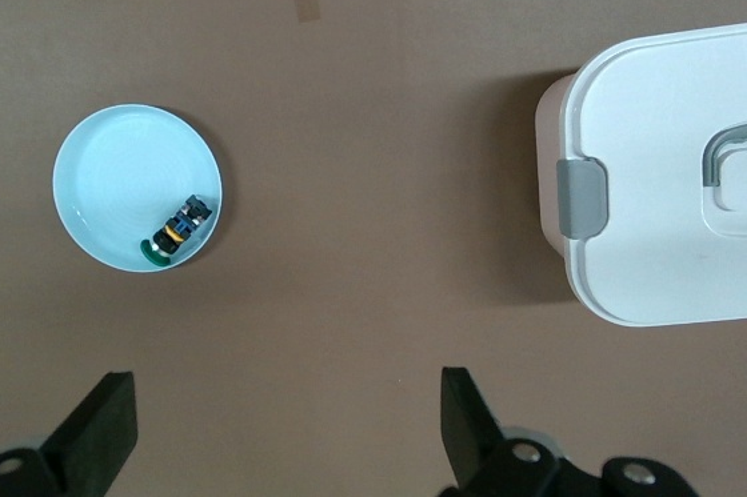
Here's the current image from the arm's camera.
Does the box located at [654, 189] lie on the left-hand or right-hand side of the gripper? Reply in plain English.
For the box located at [654, 189], it's right.

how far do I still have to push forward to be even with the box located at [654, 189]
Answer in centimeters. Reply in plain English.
Approximately 24.8 cm.

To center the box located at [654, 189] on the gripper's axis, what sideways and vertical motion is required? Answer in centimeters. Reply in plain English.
It's 27.2 cm right and 3.5 cm up.

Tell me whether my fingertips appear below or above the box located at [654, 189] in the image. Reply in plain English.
In the image, the fingertips are below the box located at [654, 189].

